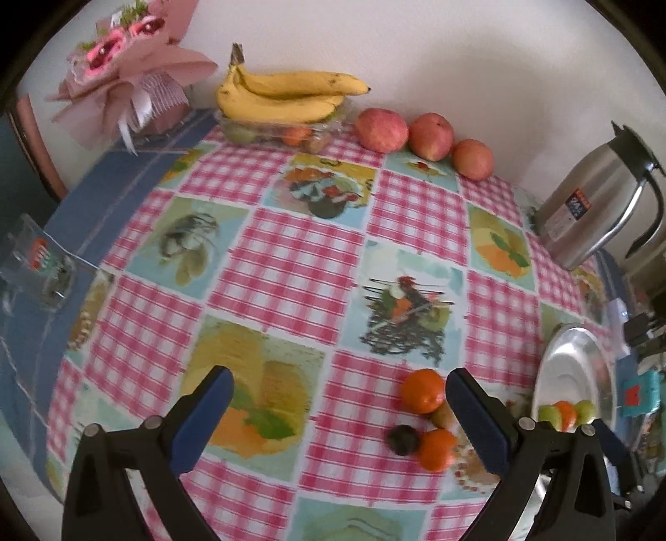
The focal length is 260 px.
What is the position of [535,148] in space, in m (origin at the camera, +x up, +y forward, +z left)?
(0.260, 0.300, -0.355)

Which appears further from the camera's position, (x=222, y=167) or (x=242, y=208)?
(x=222, y=167)

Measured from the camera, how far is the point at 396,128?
0.300 metres

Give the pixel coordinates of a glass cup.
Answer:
(37, 262)

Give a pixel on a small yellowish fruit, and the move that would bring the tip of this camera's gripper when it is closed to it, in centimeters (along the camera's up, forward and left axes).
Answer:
[442, 415], offset (-6.4, 4.7, -8.4)

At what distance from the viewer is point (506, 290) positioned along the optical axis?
0.856ft

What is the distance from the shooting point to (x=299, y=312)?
0.221 m

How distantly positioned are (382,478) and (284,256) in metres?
0.221

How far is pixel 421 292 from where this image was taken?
0.245m

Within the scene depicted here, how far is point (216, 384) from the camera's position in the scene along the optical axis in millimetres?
88

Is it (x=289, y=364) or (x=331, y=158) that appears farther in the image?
(x=331, y=158)

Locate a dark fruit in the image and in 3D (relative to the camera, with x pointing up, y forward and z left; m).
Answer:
(402, 439), at (-0.111, 0.167, -0.049)

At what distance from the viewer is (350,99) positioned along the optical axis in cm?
31.5

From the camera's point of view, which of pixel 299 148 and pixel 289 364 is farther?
pixel 299 148

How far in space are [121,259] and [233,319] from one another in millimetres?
172

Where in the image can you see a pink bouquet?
(124, 75)

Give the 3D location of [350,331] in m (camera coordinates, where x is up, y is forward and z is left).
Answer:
(-0.033, 0.220, -0.011)

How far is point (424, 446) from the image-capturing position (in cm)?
16.1

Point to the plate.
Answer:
(570, 366)

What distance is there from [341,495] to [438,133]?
0.451 metres

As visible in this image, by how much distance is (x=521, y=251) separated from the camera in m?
0.292

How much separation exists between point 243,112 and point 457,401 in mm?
371
